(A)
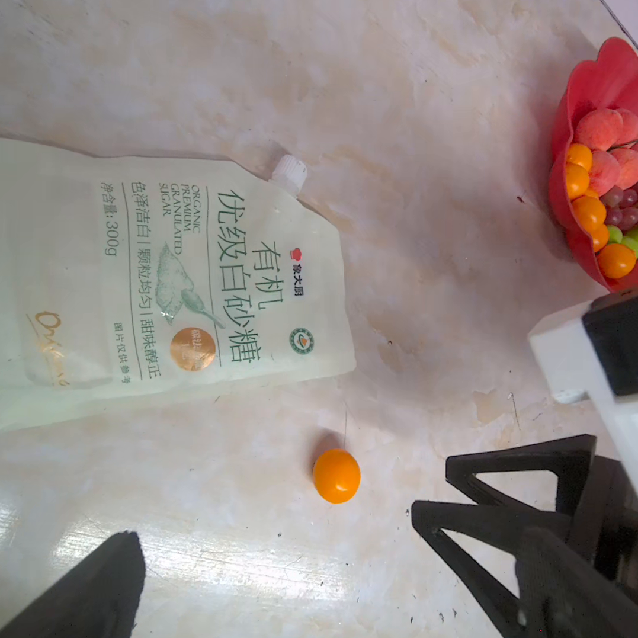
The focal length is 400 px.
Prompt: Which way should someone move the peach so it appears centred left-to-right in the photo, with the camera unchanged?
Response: left

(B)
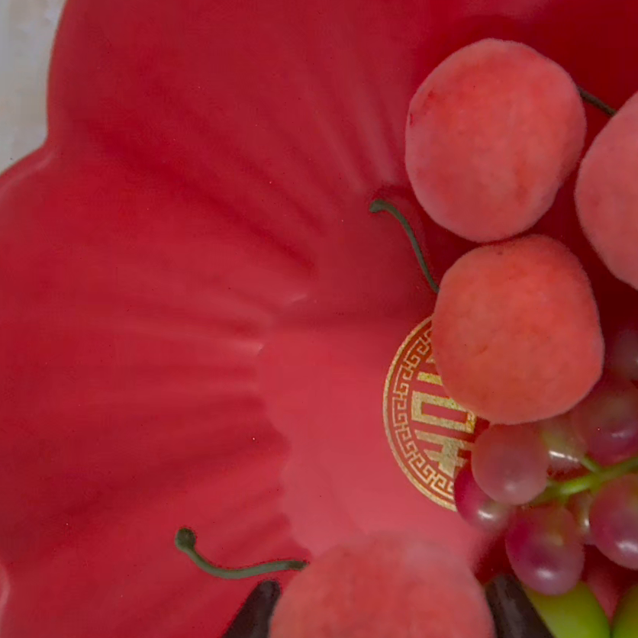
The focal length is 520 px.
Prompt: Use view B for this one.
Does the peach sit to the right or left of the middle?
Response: right

